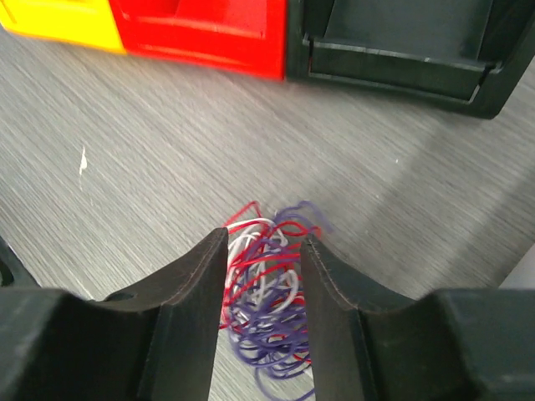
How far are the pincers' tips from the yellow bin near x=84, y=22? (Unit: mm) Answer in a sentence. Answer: The distance from the fingertips to the yellow bin near x=84, y=22 is 209 millimetres.
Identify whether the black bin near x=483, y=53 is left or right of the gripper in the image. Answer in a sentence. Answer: Aligning the TCP with the black bin near x=483, y=53 requires a shift to the right.
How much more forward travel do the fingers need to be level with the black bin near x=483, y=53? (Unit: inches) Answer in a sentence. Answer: The axial distance from the jaws to the black bin near x=483, y=53 is 4 inches.
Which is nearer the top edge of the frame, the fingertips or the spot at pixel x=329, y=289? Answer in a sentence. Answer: The fingertips are closer to the top edge than the spot at pixel x=329, y=289.
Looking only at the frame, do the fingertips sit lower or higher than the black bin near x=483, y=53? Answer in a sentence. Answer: The fingertips are lower in the frame.
